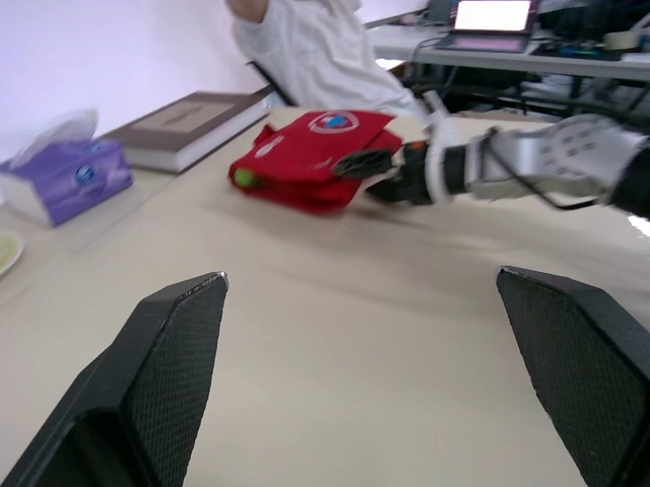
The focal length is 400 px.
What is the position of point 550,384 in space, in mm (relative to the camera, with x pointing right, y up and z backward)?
(46, -28, -80)

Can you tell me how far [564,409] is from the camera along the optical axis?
76 millimetres

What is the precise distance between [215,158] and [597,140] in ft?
1.56

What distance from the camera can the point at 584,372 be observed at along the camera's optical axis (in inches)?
2.72

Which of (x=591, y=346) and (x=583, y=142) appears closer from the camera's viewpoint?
(x=591, y=346)

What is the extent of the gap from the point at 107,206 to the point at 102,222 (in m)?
0.04

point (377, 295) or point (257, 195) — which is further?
point (257, 195)

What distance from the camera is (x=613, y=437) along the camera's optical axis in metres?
0.06

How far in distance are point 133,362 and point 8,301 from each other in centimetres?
38.9

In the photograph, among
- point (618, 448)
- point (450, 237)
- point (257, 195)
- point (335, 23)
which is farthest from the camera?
point (335, 23)

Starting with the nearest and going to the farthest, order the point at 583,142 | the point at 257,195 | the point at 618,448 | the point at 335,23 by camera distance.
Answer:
the point at 618,448
the point at 583,142
the point at 257,195
the point at 335,23

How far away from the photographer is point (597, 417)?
0.217 feet

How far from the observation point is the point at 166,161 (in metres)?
0.55

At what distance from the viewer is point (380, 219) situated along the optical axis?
427 millimetres

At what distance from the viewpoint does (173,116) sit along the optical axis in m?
0.64

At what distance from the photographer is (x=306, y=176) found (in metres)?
0.43

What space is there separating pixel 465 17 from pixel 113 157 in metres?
1.31

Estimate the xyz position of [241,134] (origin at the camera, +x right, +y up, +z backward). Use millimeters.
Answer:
(-144, 189, -665)

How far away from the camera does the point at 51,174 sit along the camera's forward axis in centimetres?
44.0

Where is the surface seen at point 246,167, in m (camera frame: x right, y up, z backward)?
(-0.093, 0.091, -0.456)

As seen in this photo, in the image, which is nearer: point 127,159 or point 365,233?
point 365,233

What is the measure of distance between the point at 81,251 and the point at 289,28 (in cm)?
77.2

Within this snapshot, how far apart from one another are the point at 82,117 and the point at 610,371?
1.871 ft
